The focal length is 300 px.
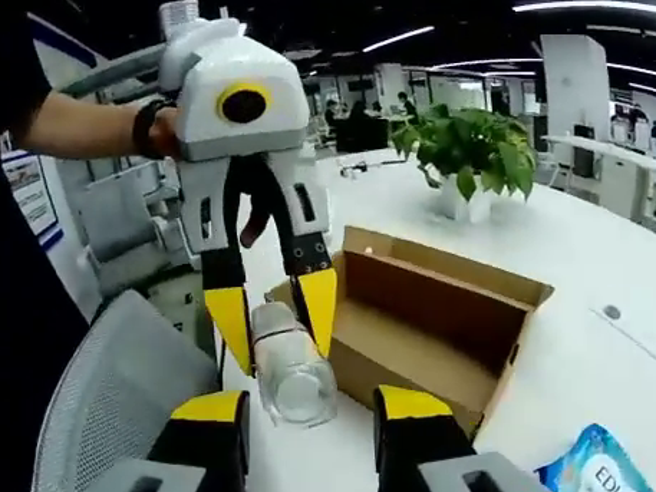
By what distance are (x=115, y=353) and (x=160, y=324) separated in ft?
0.305

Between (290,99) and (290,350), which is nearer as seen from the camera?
(290,350)

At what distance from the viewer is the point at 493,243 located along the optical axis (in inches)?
23.67

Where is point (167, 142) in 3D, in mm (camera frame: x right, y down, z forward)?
(-127, -85, 209)

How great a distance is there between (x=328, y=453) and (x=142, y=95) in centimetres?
433.8

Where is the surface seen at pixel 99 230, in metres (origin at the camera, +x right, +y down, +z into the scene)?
(-1.499, -0.122, 1.586)

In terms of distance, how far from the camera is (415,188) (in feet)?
3.325

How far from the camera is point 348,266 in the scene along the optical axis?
0.466 m

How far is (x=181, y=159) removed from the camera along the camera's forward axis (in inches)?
6.36

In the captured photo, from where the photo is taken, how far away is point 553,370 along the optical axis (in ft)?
0.933

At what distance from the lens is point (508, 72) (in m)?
4.388

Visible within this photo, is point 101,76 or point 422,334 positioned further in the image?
point 101,76

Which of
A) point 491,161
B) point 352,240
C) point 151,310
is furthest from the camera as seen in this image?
point 491,161

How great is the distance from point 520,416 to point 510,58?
6.337 metres

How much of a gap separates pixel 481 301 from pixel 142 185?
2.365 metres

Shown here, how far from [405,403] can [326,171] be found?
55.47 inches

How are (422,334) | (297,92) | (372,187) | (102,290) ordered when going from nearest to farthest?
(297,92), (422,334), (372,187), (102,290)

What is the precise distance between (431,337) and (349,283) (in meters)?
0.157

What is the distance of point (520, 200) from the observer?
0.816m

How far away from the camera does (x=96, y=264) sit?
1.564m

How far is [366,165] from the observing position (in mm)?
1417

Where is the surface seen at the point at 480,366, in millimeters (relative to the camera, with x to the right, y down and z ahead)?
(192, 147, 321)

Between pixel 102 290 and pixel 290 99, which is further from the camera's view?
pixel 102 290
